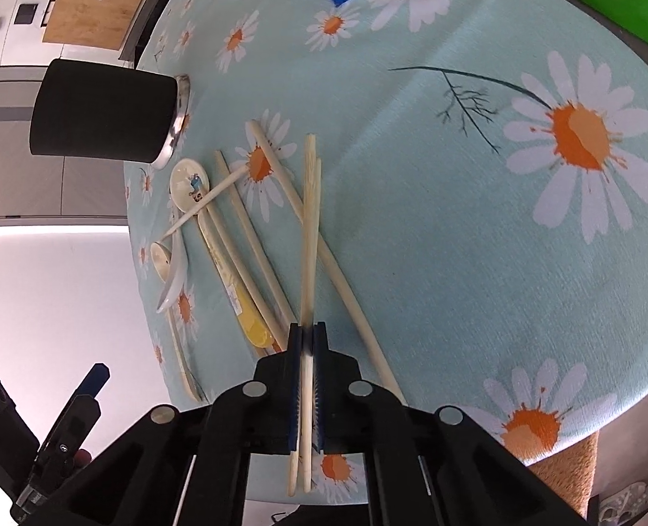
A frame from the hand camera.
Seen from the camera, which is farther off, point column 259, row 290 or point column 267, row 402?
point column 259, row 290
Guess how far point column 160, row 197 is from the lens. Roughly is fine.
approximately 29 cm
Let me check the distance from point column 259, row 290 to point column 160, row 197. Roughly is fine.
approximately 22 cm
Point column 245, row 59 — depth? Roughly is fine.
approximately 17 cm
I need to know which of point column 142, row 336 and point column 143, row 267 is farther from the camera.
point column 142, row 336
